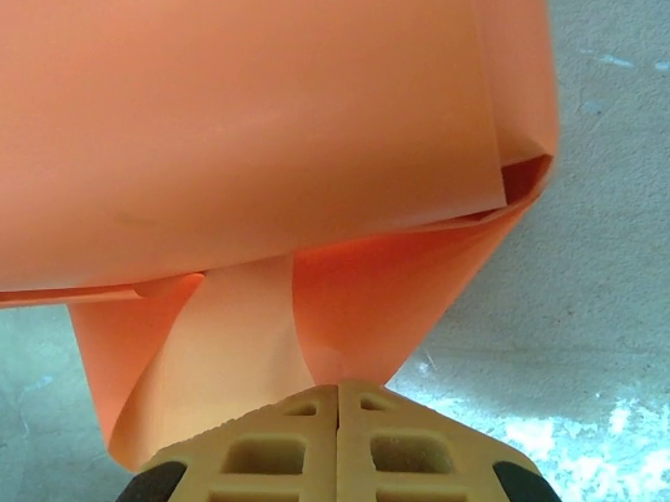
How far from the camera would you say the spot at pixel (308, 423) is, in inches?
About 3.0 inches
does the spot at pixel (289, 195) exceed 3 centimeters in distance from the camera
Yes
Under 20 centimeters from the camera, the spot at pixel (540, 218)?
Yes
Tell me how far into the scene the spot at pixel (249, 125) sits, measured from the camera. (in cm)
About 6.1 centimeters
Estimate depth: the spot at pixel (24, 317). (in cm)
About 16.9 centimeters
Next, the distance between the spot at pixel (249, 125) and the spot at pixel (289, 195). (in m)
About 0.011 meters
